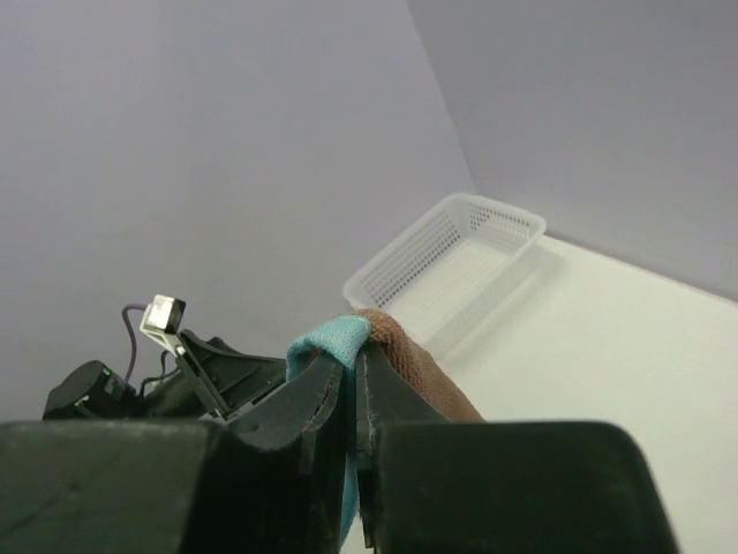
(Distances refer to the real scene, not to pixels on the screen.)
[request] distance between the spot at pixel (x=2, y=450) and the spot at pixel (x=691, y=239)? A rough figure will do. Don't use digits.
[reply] Thirty-two inches.
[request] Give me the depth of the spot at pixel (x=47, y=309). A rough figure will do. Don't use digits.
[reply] Twenty-seven inches.
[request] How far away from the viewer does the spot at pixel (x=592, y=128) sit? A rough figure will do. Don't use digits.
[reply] Twenty-six inches.
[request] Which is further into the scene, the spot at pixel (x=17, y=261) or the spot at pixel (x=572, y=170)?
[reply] The spot at pixel (x=572, y=170).
